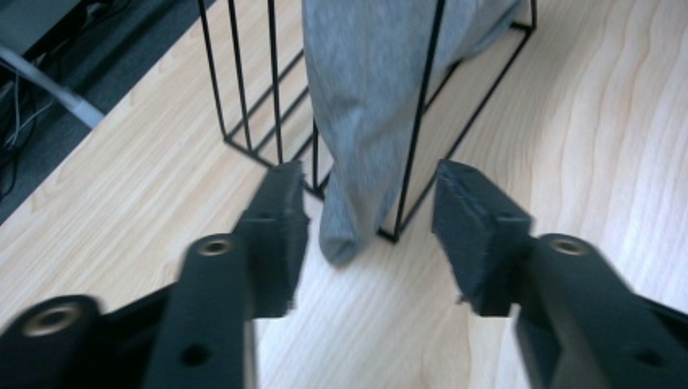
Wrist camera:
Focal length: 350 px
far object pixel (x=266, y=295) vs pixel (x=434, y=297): pixel (x=434, y=297)
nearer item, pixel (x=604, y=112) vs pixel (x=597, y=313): pixel (x=597, y=313)
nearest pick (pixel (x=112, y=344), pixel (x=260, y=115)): pixel (x=112, y=344)
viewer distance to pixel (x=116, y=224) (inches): 10.6
